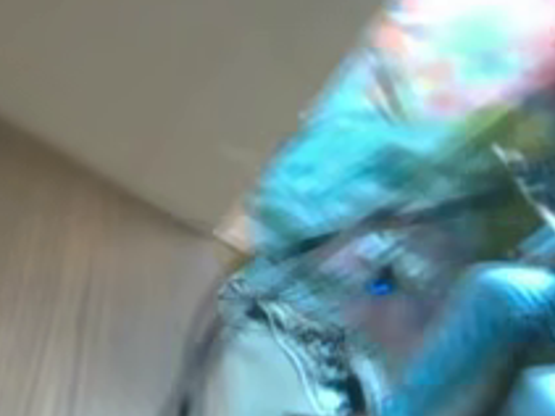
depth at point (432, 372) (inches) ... 78.8
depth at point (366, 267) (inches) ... 111.1
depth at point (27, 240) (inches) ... 29.3
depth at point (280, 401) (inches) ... 98.4
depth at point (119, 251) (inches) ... 32.8
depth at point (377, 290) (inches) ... 111.9
